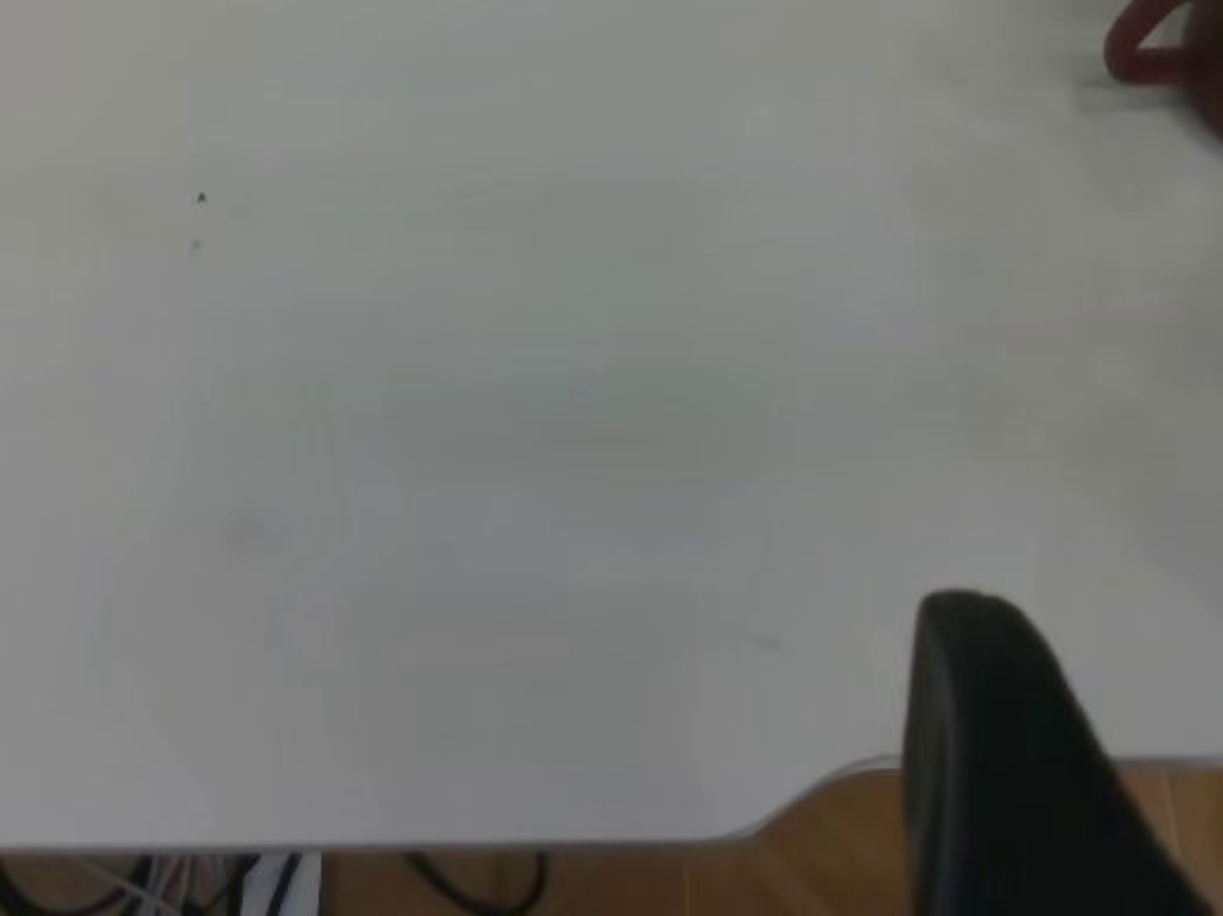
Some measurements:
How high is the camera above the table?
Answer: 480 millimeters
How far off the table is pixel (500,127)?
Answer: 0 millimeters
